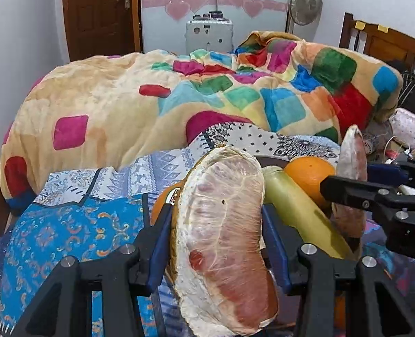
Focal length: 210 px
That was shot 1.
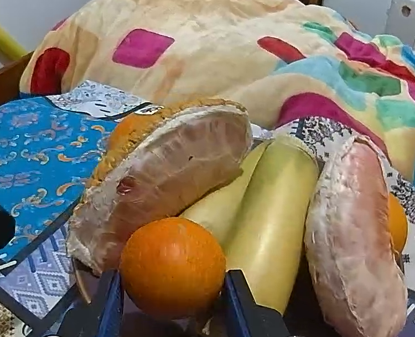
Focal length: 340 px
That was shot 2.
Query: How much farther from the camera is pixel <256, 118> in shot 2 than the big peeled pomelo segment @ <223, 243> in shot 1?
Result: 311 millimeters
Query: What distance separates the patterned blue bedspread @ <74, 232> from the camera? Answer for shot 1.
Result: 192 millimeters
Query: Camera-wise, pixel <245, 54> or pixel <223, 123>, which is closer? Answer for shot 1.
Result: pixel <223, 123>
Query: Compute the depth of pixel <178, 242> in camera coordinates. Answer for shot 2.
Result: 106 millimeters
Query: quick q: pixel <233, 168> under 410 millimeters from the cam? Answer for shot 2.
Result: yes
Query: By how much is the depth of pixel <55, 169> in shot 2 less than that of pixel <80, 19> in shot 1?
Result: 1368 millimeters
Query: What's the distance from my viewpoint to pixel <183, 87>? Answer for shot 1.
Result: 462 millimeters
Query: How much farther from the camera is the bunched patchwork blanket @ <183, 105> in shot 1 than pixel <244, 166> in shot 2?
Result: 194 millimeters
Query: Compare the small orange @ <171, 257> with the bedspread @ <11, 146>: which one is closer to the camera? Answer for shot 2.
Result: the small orange
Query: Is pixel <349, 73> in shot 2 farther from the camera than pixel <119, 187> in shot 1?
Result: yes
